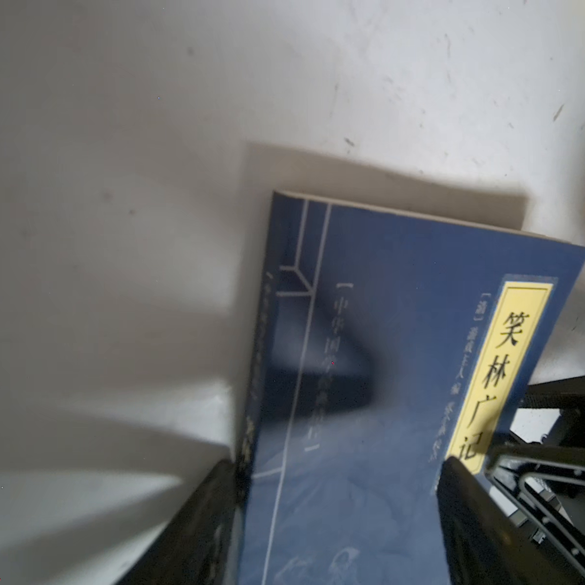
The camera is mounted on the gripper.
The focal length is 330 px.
If this camera image were flipped horizontally twice, which side of the yellow label at x=521, y=303 would the book at x=411, y=307 be on: right or left?
Left.
To centre the book at x=411, y=307 in a zoomed-in view, which direction should the view window pan, left or right?
Right.
The yellow label at x=521, y=303 lands on which side, left or right, if the image is flipped side-to-side?
Left.
